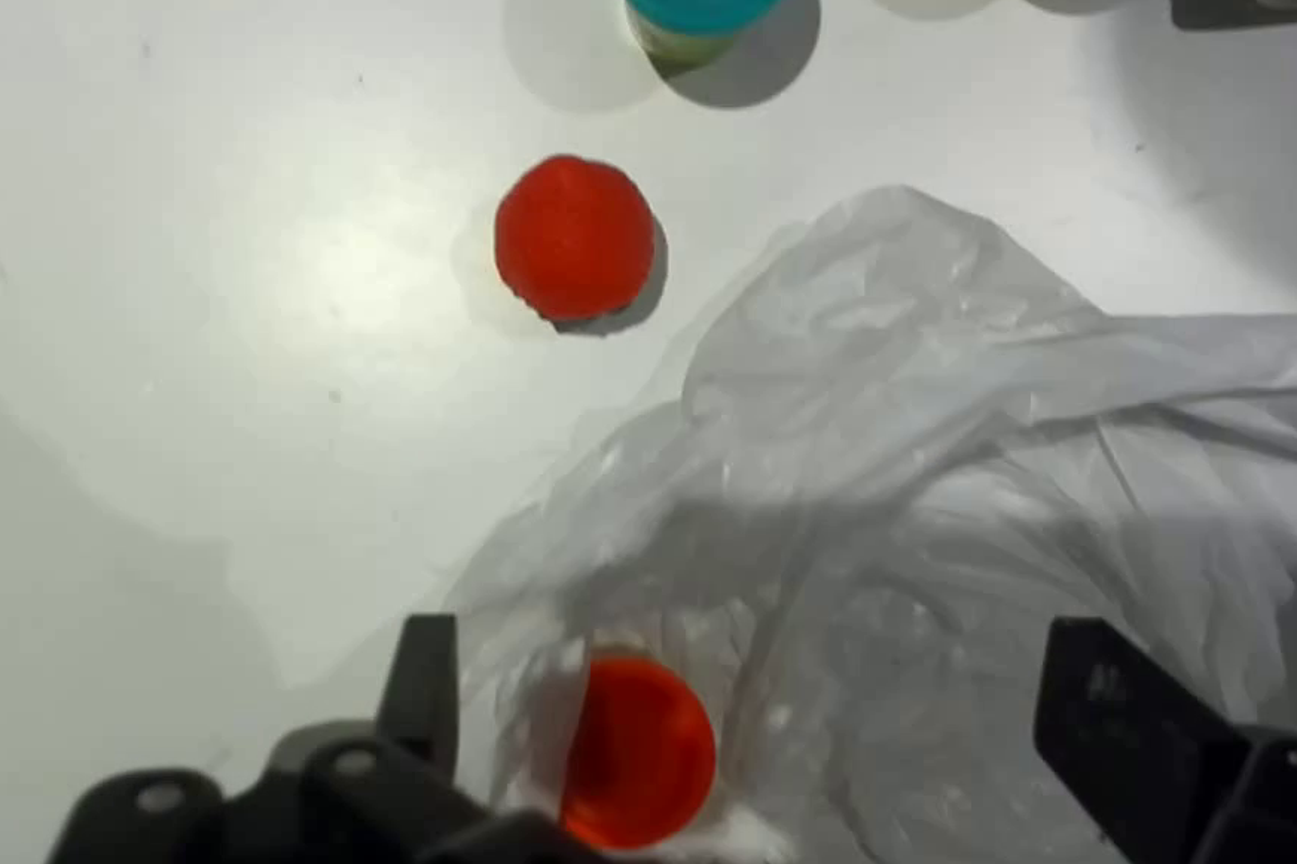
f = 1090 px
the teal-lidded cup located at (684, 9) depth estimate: 10.7 in
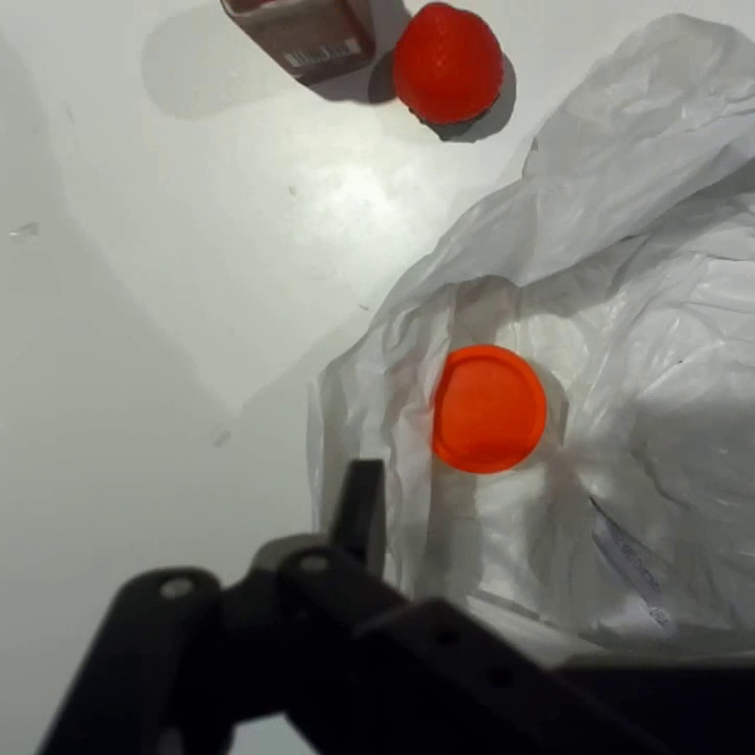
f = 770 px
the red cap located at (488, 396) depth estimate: 11.9 in
